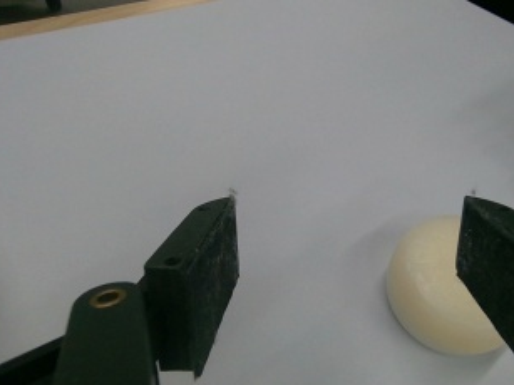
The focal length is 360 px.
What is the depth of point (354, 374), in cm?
16.6
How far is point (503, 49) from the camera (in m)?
0.38
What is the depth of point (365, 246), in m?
0.21
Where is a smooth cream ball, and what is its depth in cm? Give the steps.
Location: (439, 313)
Endpoints: (413, 229), (457, 354)
Size in pixels = sqrt((457 - 413)^2 + (354 - 229)^2) = 133 px
Physical size ≈ 6.0 cm
Depth = focal length * physical size / size in pixels = 360 * 6.0 / 133 = 16.2 cm
